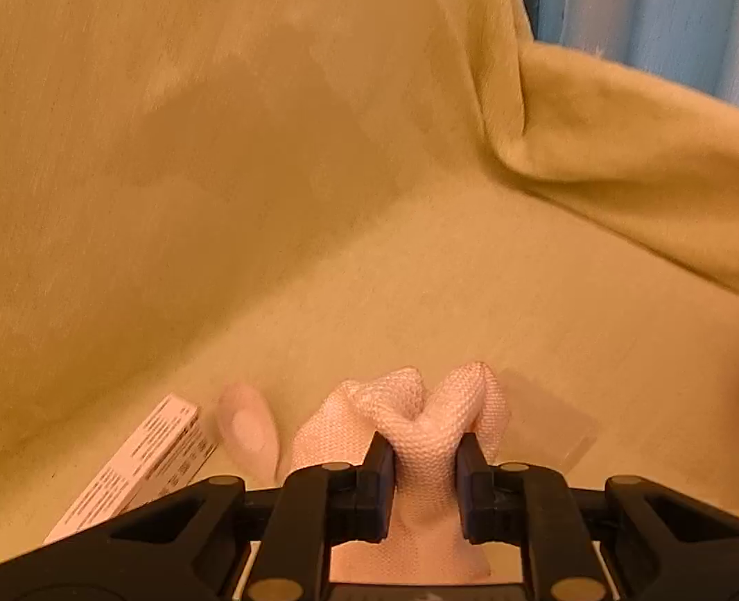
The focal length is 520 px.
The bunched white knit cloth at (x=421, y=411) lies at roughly 138 millimeters from the camera.
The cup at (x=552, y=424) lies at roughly 315 millimeters from the camera.
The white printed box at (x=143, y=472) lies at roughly 248 millimeters from the camera.
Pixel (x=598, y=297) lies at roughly 412 millimeters from the camera.
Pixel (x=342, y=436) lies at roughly 139 millimeters from the camera.
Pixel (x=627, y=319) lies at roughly 390 millimeters from the camera.
